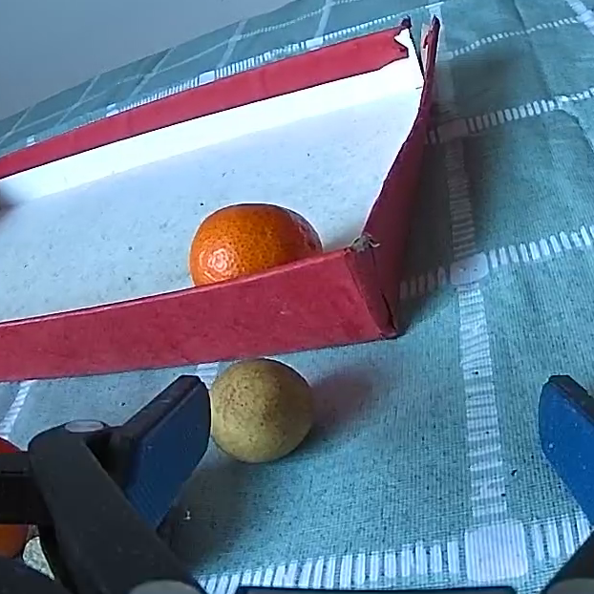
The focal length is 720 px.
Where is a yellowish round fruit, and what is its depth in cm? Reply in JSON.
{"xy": [261, 408], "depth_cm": 17.6}
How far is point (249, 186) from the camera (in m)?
0.332
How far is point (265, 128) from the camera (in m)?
0.382
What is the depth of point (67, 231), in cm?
36.2
